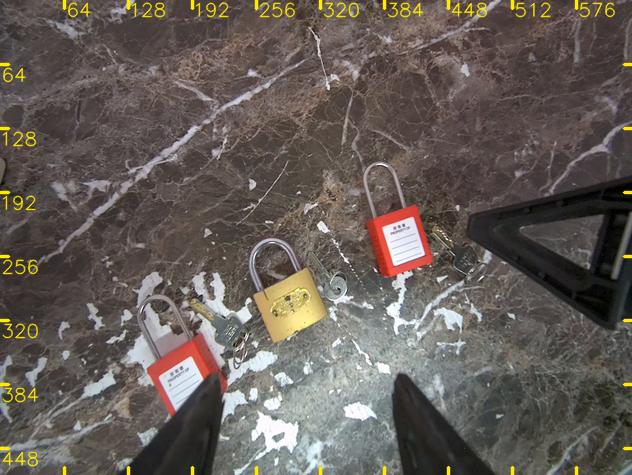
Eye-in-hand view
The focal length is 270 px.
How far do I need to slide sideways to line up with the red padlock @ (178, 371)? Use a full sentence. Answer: Laterally, the red padlock @ (178, 371) lies away from the gripper tips by 0.090 meters left.
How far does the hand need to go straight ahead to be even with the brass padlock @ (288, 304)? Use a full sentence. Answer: The along-axis distance from the fingertips to the brass padlock @ (288, 304) works out to 0.099 meters.
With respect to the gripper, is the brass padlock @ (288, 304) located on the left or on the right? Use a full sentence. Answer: The brass padlock @ (288, 304) is positioned to the gripper's left.
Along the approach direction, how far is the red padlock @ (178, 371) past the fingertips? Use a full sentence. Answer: The approach-axis offset between the TCP and the red padlock @ (178, 371) is 0.071 meters.
